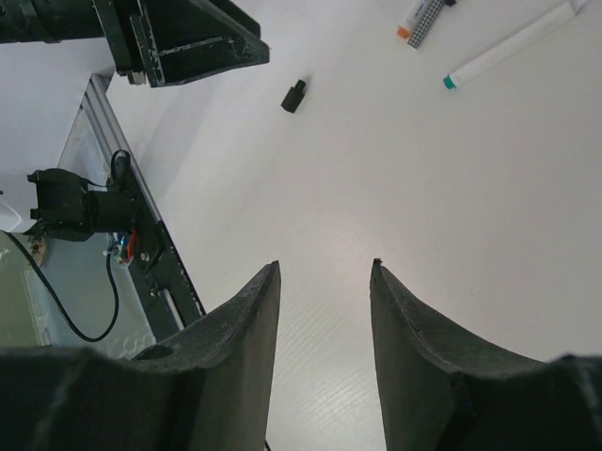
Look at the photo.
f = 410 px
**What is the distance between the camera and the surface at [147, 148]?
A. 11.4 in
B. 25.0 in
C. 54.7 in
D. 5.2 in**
B

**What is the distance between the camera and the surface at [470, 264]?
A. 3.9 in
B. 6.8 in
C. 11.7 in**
C

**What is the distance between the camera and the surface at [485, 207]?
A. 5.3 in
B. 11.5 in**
B

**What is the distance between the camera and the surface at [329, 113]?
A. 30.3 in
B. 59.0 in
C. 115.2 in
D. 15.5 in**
D

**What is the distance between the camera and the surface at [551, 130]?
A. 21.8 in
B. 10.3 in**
B

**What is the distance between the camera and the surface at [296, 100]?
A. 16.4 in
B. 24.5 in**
A

